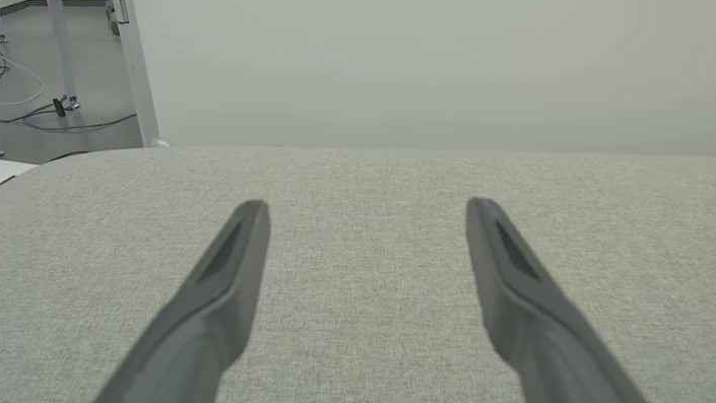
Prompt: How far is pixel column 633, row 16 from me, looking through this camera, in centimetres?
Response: 62.4 cm

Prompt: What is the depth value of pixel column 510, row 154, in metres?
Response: 0.485 m

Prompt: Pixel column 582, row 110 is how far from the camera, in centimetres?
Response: 69.5 cm

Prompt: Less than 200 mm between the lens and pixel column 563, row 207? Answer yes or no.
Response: no

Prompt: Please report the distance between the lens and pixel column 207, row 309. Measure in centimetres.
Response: 7.6 cm

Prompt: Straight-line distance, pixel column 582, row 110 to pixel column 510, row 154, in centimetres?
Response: 28.1 cm

